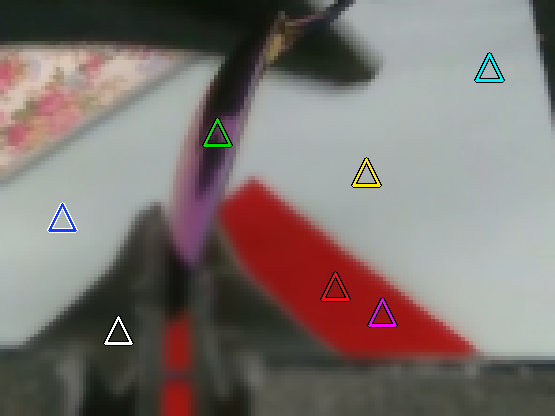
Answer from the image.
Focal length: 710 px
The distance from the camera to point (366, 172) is 49.5 cm.
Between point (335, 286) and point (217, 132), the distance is 35.0 cm.
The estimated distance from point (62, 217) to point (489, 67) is 33.8 cm.
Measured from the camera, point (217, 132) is 11.4 cm away.
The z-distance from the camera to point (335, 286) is 45.6 cm.
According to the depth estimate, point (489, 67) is 51.2 cm from the camera.
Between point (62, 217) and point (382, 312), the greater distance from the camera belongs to point (62, 217).
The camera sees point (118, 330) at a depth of 8.6 cm.
